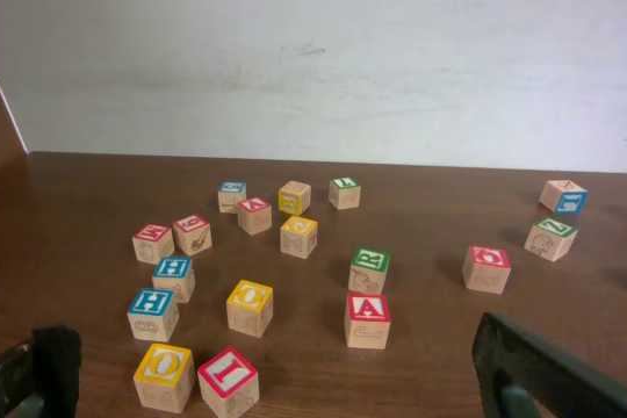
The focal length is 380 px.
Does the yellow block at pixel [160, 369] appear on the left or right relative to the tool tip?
I'd say left.
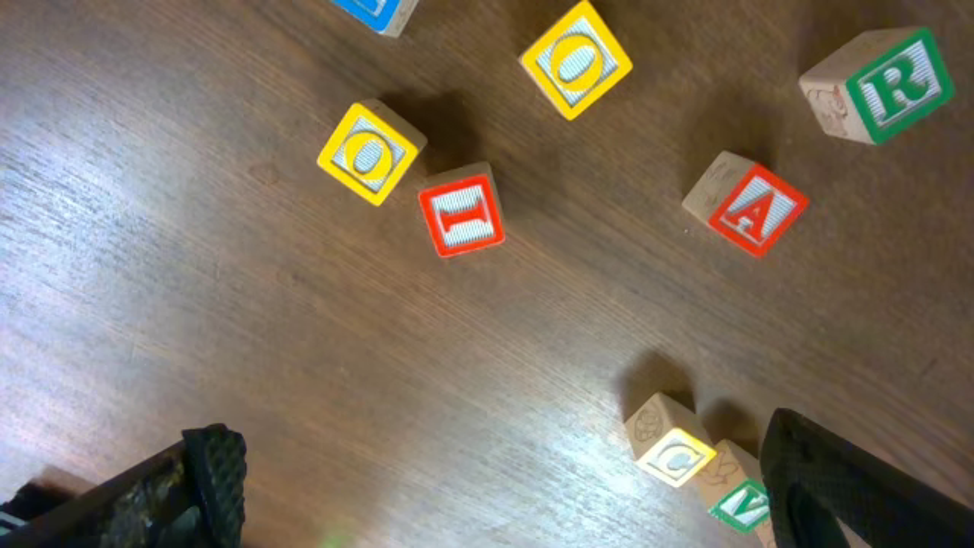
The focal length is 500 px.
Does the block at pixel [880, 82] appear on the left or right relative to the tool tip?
I'd say right.
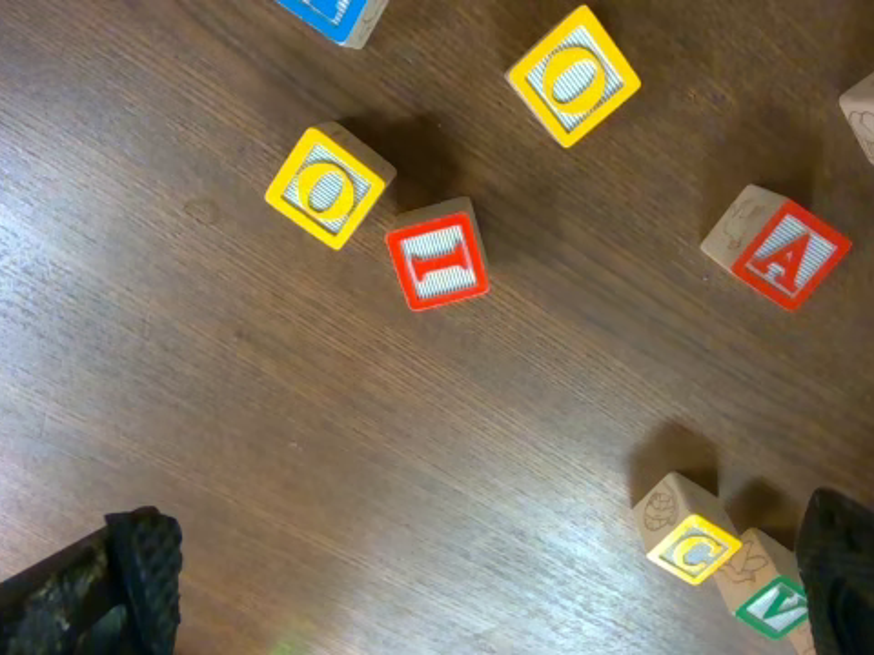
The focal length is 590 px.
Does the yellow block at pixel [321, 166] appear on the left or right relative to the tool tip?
I'd say left.
